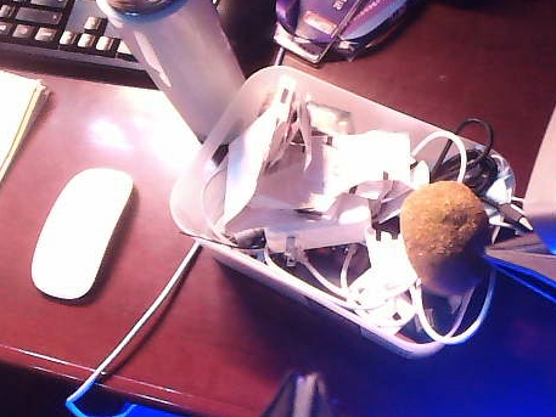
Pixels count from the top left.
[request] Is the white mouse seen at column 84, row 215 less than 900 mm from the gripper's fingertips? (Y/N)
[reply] Y
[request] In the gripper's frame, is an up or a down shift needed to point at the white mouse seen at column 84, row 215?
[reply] down
